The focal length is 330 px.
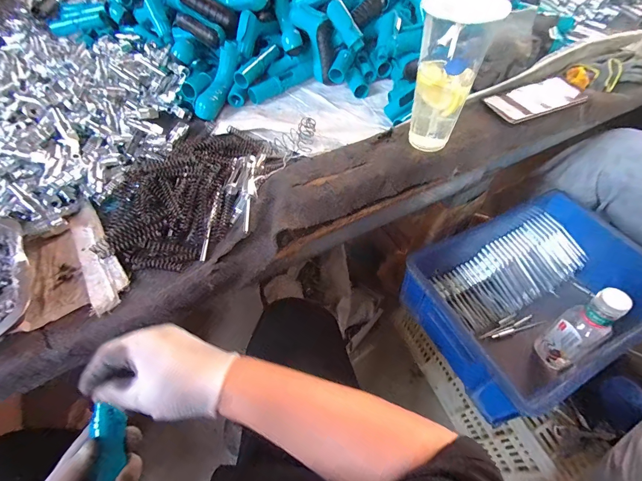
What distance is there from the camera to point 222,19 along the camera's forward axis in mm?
609

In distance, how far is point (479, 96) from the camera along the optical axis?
22.25 inches

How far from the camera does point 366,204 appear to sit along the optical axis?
47.2 centimetres

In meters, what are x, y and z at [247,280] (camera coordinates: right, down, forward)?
(-0.096, 0.051, 0.429)

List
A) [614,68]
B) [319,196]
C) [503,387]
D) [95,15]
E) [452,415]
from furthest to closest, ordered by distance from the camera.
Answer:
[452,415]
[95,15]
[614,68]
[503,387]
[319,196]

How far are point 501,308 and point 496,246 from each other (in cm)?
13.6

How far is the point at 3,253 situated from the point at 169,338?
0.308 meters

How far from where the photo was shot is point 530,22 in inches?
23.14

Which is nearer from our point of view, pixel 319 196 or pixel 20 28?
pixel 319 196

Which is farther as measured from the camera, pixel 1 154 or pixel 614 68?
pixel 614 68

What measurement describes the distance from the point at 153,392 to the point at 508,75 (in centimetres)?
69.7

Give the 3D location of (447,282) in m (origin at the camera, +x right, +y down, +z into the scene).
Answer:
(0.282, 0.093, 0.734)

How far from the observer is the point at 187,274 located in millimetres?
412

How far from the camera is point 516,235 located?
29.54 inches

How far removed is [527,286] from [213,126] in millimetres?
714

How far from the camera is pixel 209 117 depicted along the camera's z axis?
0.588 m

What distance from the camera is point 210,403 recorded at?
27.3 cm

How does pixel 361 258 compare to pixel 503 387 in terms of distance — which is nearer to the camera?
pixel 503 387

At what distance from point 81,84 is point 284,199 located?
1.497 ft

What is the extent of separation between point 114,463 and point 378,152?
1.564 ft

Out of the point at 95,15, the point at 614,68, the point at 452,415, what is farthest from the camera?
the point at 452,415

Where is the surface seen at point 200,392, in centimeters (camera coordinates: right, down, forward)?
(-9.9, 12.5, 27.1)

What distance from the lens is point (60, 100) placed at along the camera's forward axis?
0.545 meters
